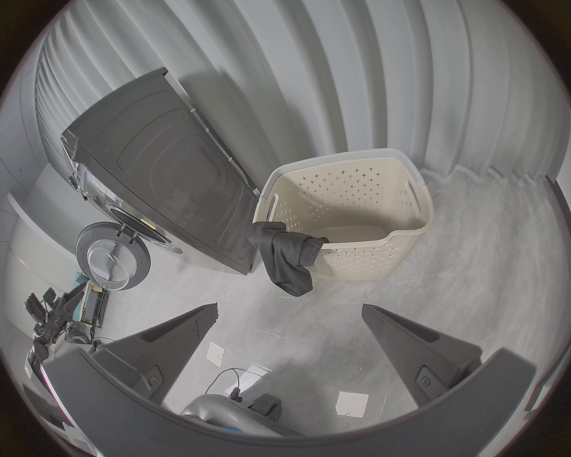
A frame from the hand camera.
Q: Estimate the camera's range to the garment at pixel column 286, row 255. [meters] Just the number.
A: 0.303
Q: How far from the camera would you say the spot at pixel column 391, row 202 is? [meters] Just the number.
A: 0.432
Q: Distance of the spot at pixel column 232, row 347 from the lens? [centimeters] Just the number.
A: 54.5
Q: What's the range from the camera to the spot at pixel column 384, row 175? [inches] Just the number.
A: 15.0
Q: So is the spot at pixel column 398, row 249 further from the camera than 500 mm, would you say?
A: No
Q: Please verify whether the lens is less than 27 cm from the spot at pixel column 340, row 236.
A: No
